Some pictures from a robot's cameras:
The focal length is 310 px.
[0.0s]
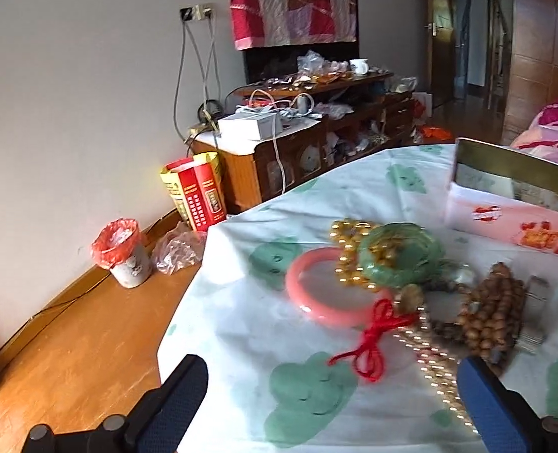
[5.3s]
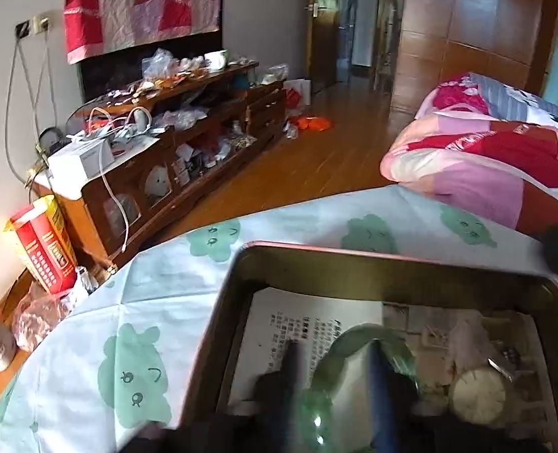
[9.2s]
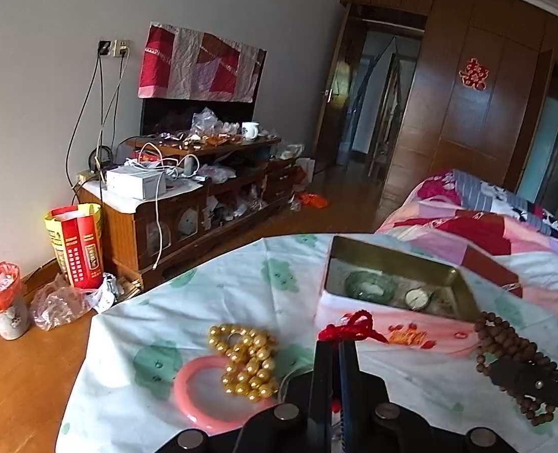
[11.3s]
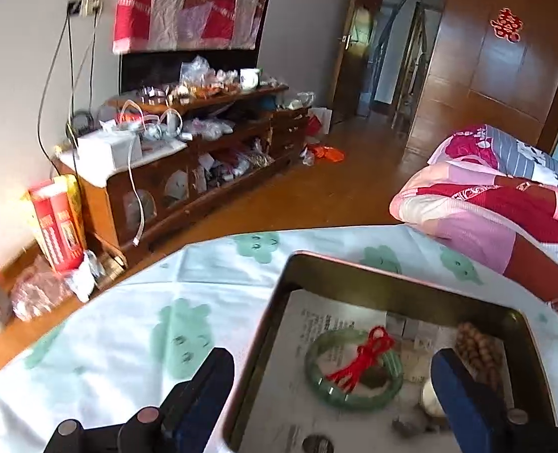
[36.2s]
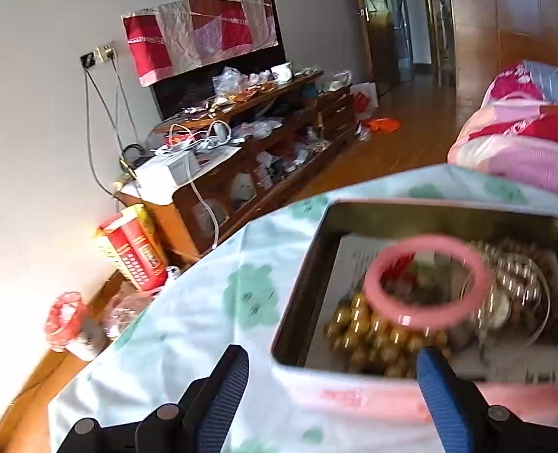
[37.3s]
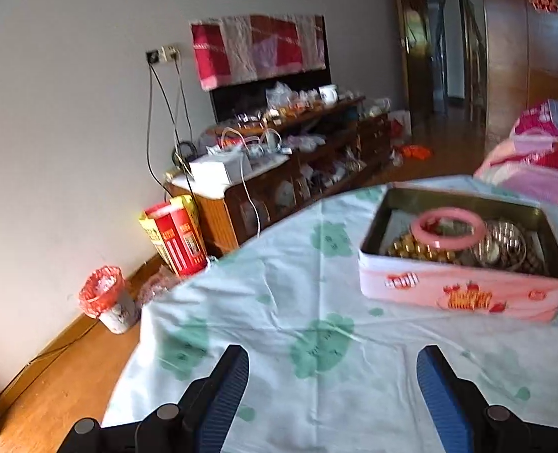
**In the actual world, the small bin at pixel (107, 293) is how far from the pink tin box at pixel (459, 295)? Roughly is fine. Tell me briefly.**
Somewhere around 1.2 m.

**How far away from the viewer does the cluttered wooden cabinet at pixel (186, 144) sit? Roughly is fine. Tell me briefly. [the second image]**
Roughly 1.3 m from the viewpoint.

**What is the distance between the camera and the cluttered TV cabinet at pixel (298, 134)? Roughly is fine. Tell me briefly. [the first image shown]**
That's 1.3 m.

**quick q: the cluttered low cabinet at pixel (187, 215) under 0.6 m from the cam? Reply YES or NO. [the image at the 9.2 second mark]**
NO

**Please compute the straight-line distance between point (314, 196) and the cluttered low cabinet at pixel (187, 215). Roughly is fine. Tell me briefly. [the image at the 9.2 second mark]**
It comes to 1.4 m.

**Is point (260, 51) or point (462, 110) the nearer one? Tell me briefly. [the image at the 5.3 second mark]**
Closer: point (462, 110)

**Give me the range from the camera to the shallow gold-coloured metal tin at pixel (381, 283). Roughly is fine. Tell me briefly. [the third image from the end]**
I'd estimate 0.2 m.

